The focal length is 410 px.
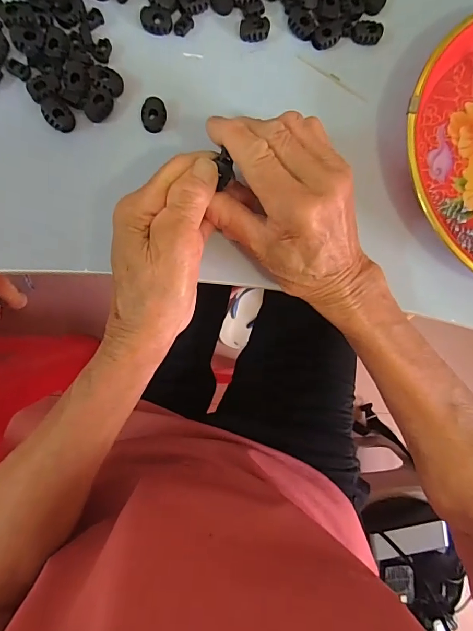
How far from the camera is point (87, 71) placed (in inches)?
11.03

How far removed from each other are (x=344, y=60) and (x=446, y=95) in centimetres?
8.3

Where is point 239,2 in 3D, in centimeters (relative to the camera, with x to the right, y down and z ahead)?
(0.3, -22.6, 29.4)

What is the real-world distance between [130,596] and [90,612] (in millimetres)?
20

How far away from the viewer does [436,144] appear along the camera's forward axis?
306 mm

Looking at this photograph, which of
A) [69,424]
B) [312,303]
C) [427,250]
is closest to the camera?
[69,424]

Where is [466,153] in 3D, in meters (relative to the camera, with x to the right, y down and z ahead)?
(0.176, -0.123, 0.307)

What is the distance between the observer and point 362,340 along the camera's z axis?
27.3 centimetres

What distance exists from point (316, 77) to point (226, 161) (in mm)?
126

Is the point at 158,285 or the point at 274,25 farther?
the point at 274,25

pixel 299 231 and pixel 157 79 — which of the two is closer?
pixel 299 231

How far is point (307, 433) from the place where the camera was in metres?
0.458

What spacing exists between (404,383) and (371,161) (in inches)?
6.53

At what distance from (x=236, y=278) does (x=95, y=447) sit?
0.144 m

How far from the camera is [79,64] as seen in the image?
27.9cm

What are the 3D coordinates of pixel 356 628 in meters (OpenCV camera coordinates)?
(0.063, 0.165, 0.216)

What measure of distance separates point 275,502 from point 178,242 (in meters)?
0.227

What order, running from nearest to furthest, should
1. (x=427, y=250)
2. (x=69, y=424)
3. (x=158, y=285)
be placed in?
(x=158, y=285)
(x=69, y=424)
(x=427, y=250)

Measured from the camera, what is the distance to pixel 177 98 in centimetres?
29.5

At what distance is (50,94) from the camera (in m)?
0.273

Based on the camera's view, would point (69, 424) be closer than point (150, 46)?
Yes

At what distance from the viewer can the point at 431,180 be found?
0.305 m

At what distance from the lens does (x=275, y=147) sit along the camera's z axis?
22.9 cm
